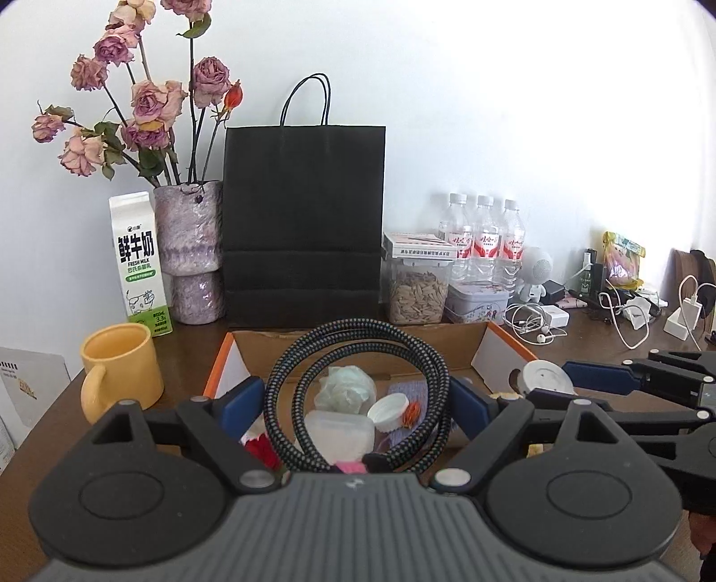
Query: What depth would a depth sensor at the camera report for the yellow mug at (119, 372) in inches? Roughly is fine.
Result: Roughly 11 in.
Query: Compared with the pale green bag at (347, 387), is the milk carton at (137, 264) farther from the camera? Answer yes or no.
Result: yes
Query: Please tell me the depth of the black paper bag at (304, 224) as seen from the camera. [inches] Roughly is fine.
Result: Maybe 20 in.
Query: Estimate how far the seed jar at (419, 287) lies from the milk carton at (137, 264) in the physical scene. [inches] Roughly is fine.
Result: Roughly 18 in.
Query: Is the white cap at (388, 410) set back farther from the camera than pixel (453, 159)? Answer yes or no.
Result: no
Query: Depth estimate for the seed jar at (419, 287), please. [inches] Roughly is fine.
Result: Approximately 21 in.
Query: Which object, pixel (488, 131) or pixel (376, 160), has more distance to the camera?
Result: It's pixel (488, 131).
